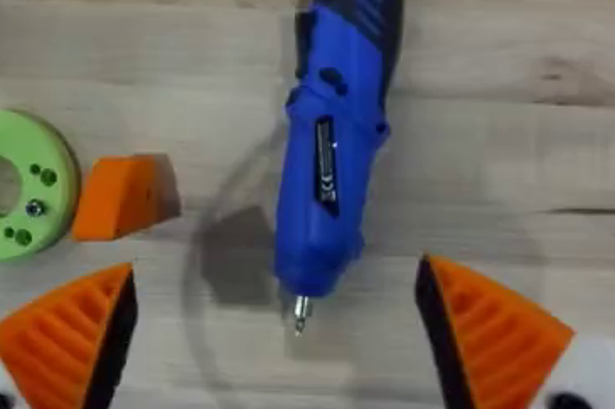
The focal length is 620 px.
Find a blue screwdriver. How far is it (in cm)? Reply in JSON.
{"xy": [349, 22], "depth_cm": 31.2}
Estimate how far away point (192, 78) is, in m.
0.358
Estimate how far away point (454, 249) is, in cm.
36.0
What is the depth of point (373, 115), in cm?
31.9
